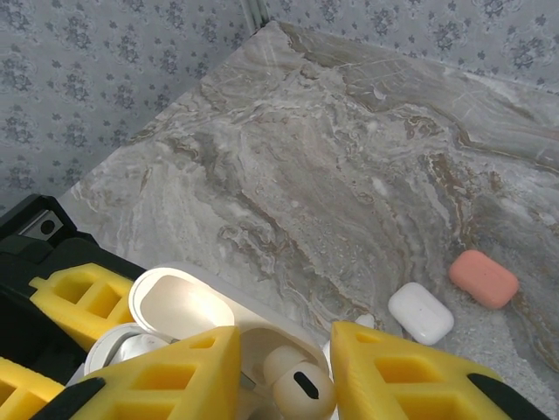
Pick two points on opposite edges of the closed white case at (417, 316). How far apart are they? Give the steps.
Real span ≈ 4.4 cm
Edges: (405, 329), (435, 298)
Apparent span = √((435 - 405)² + (329 - 298)²) = 43 px
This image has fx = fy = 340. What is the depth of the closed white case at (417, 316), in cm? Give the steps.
Distance from the camera = focal length × real span / apparent span = 340 × 4.4 / 43 = 34.8 cm
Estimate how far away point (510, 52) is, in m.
0.485
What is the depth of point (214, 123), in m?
0.594
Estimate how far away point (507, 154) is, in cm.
43.1
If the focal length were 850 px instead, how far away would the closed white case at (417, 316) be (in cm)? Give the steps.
Distance from the camera = focal length × real span / apparent span = 850 × 4.4 / 43 = 87.0 cm
